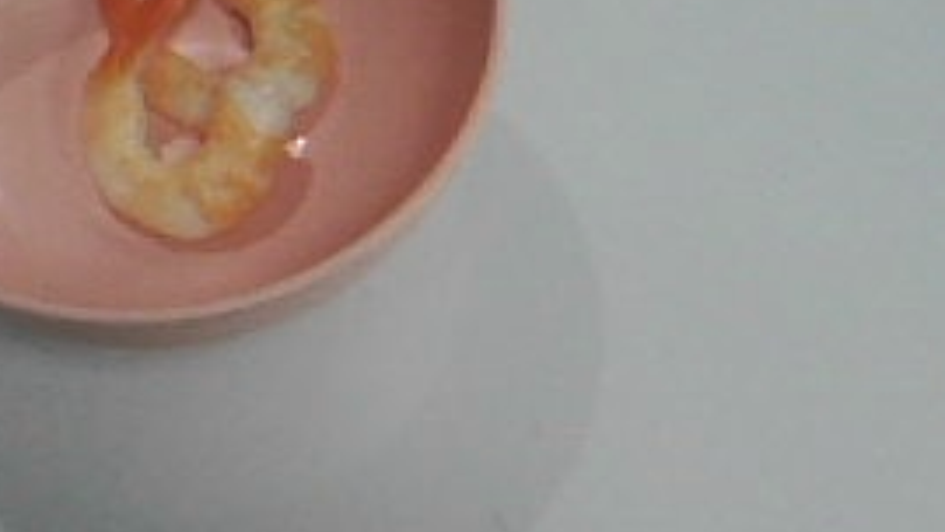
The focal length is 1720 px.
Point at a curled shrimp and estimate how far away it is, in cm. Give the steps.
Pixel: (187, 190)
Endpoints: (90, 84), (317, 96)
Span in the image = √((317 - 90)² + (96 - 84)²) = 227 px
Real span ≈ 4.8 cm
Depth = focal length × real span / span in the image = 1720 × 4.8 / 227 = 36.4 cm
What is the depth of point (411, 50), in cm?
35.1
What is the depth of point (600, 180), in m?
0.377
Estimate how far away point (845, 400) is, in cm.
36.2
